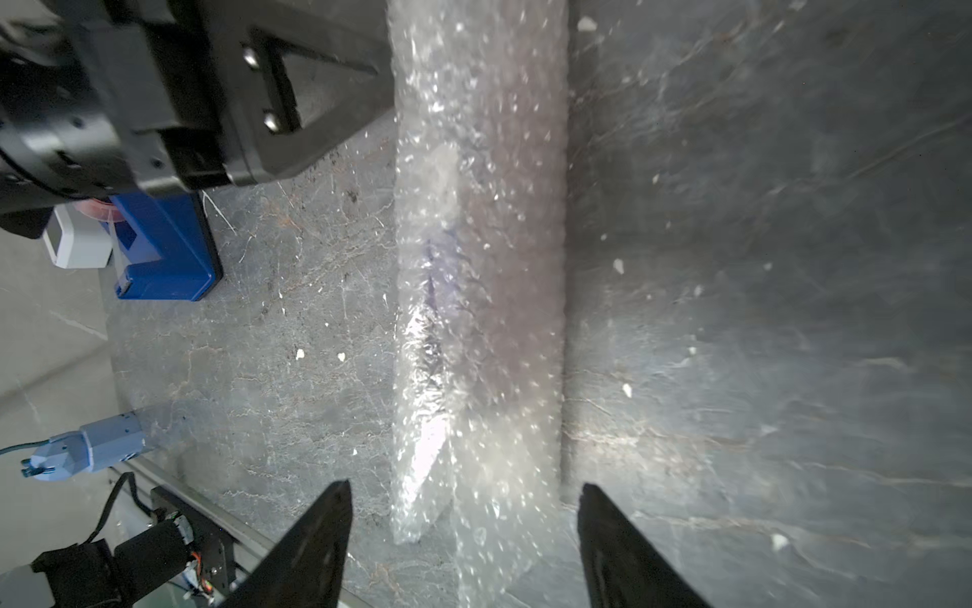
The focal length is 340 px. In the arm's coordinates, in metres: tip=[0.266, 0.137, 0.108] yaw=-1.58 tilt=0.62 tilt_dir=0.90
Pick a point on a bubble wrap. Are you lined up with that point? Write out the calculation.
Bubble wrap: at (481, 53)
Spot straight below the gripper: (564, 388)
Gap right in the image ≈ -0.021 m
Gap up in the image ≈ 0.134 m
Image right, in the arm's axes = (cos(yaw), sin(yaw)) = (cos(-1.58), sin(-1.58)) = (-0.009, -1.000)
Image up, in the arm's axes = (-sin(yaw), cos(yaw)) = (1.000, -0.009)
Move = gap right * image right + gap up * image up = -0.021 * (-0.009, -1.000) + 0.134 * (1.000, -0.009) = (0.134, 0.020) m
Goal = tip + move = (0.266, 0.137) + (0.134, 0.020) = (0.400, 0.157) m
Length of the move = sqrt(0.134^2 + 0.020^2) = 0.135 m
Lined up (within 0.02 m)? 0.135 >= 0.02, so no
